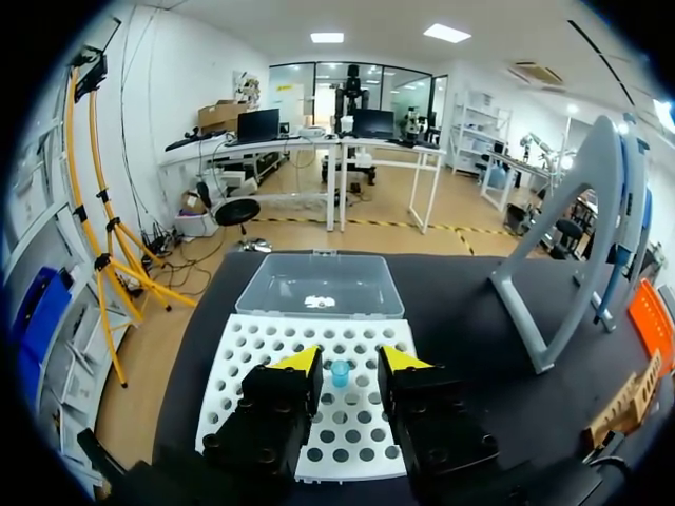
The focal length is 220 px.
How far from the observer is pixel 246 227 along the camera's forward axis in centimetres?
186.2

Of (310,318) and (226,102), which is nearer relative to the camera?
(310,318)

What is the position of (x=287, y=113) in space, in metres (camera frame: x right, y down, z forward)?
(-1.463, -3.605, 4.328)

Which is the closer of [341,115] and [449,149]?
[341,115]

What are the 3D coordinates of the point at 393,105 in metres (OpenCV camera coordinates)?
(1.093, -3.826, 4.357)

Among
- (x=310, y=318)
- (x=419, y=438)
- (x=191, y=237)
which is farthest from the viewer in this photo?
(x=191, y=237)

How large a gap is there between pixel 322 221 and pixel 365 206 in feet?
1.83

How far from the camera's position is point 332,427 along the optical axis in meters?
0.09

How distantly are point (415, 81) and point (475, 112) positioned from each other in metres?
1.88

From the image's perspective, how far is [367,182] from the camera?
2.84 metres

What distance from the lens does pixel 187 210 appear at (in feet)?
5.03

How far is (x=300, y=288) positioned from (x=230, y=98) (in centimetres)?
390.1

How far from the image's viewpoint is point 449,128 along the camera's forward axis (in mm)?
3637

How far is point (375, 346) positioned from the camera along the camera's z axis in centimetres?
13.8

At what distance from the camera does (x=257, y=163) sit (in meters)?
2.50

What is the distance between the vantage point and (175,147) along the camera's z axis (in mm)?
1209

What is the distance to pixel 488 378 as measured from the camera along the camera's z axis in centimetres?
17.2

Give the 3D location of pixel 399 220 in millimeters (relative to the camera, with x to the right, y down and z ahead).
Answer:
(472, -403, 2034)

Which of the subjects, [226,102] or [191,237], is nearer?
[191,237]

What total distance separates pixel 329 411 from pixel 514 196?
461.7cm

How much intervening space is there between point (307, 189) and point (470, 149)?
10.800 feet

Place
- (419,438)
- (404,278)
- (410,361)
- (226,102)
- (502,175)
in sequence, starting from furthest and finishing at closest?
(502,175) > (226,102) > (404,278) > (410,361) > (419,438)

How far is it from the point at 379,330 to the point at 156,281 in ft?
6.02
